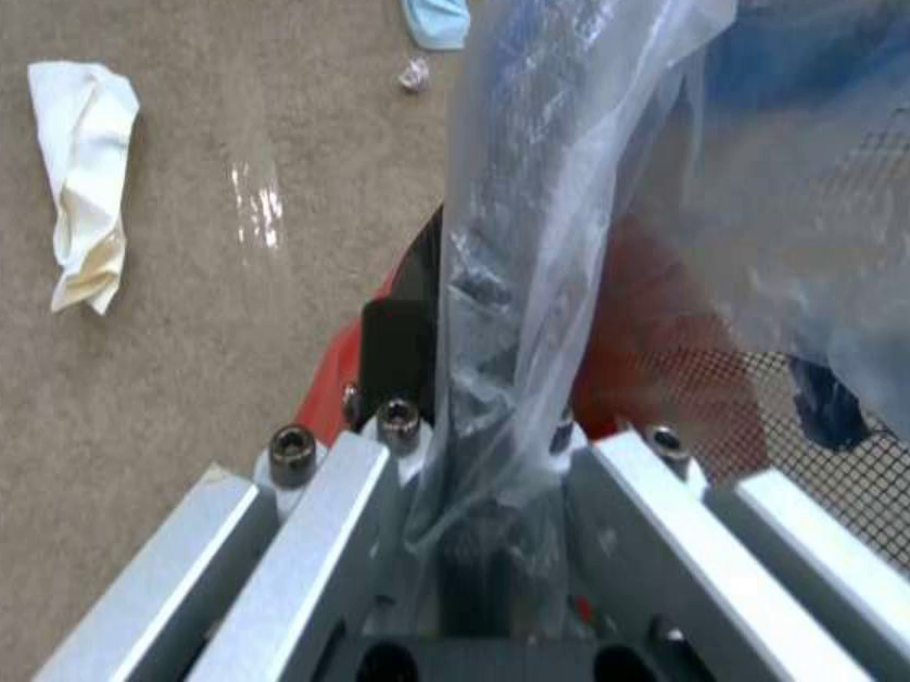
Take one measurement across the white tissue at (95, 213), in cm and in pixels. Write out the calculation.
True size: about 20.7 cm
Edge pixels: (80, 63), (105, 309)
Apparent size = sqrt((105 - 80)^2 + (309 - 63)^2) = 247 px
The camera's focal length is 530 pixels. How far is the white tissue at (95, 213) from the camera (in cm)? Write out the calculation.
Depth = focal length * true size / apparent size = 530 * 20.7 / 247 = 44.4 cm
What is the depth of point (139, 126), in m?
0.525
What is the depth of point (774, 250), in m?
0.164
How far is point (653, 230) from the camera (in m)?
0.162
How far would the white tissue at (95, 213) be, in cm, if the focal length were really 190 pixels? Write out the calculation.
Depth = focal length * true size / apparent size = 190 * 20.7 / 247 = 15.9 cm
